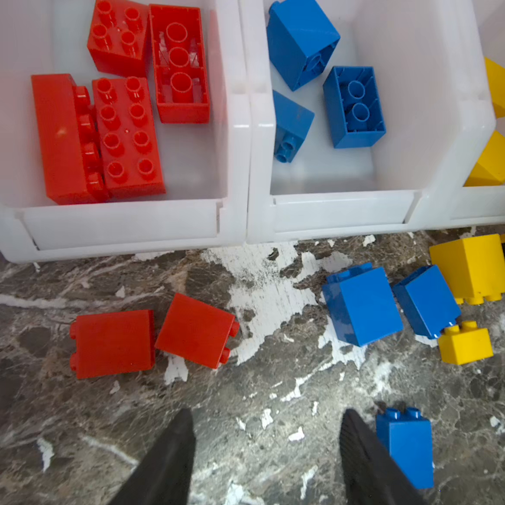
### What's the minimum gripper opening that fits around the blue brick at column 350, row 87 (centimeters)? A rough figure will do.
~4 centimeters

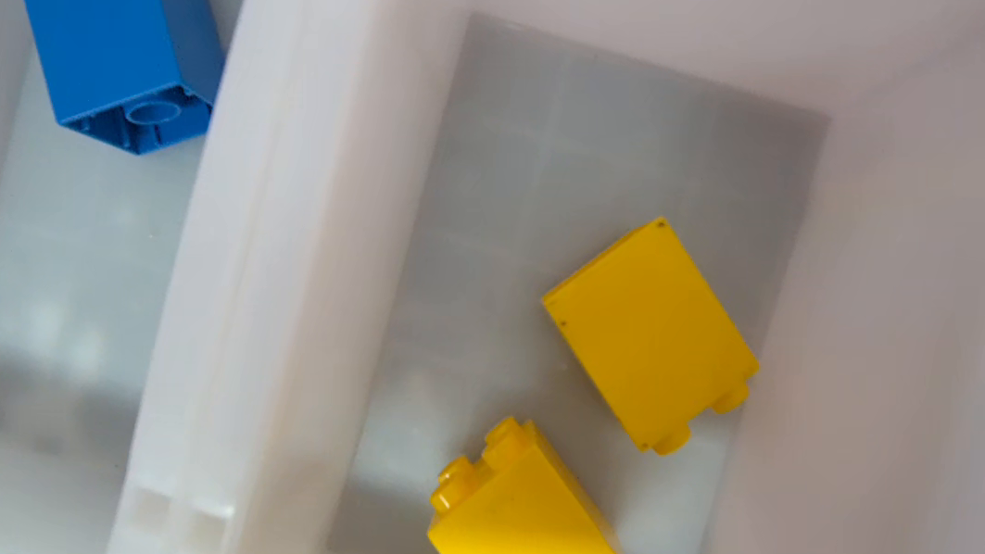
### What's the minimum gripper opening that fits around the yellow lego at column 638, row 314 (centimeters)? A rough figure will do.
~3 centimeters

